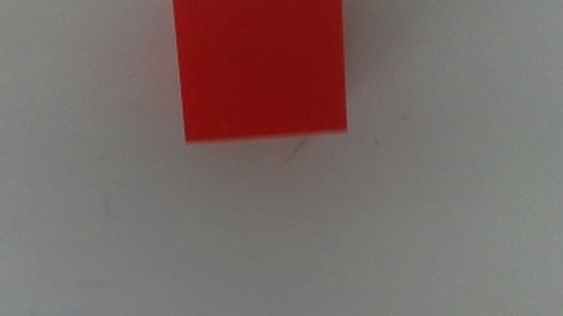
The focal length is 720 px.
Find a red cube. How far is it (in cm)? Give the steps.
Pixel: (259, 12)
Opposite edges: (178, 56), (343, 44)
Size in the image = √((343 − 178)² + (56 − 44)²) = 165 px
Real size ≈ 4.7 cm
Depth = focal length × real size / size in the image = 720 × 4.7 / 165 = 20.5 cm
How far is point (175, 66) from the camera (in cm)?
25.7
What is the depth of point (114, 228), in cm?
26.6
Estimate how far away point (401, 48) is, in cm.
25.6
